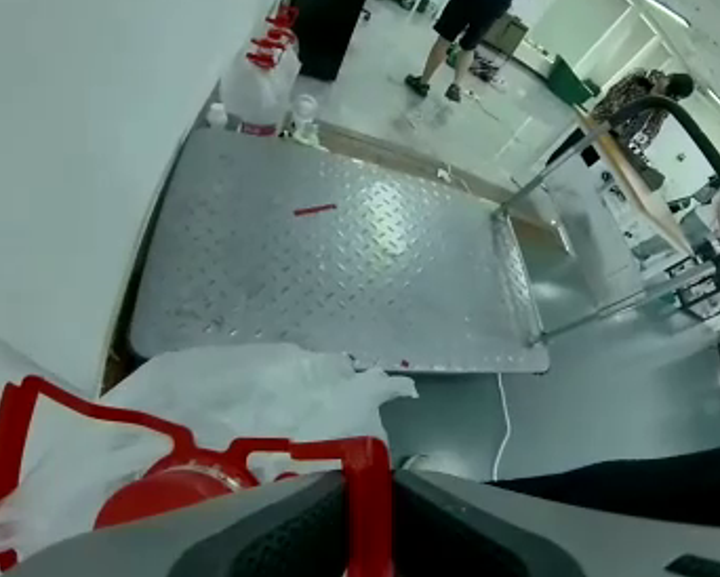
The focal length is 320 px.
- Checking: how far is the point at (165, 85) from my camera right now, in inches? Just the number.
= 23.1
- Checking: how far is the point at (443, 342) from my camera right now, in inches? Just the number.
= 29.9
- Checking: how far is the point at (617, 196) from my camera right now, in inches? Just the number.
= 125.1
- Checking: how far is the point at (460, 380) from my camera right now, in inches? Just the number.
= 37.4
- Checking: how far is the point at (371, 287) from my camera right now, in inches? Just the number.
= 29.5
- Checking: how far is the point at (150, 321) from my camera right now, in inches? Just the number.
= 21.0
